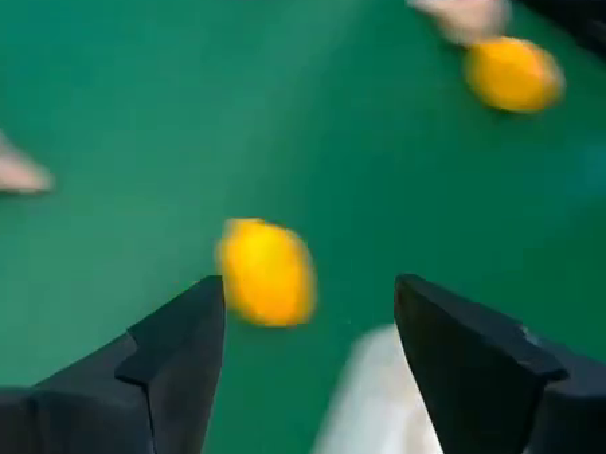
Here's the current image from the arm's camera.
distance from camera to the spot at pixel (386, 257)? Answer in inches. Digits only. 13.1
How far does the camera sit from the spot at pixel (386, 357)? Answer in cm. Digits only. 31.2
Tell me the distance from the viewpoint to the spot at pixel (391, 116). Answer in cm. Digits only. 36.5
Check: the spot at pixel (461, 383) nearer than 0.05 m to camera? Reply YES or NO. NO.
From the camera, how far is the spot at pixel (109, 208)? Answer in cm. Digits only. 27.5
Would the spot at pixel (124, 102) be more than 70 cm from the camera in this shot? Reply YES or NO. NO.
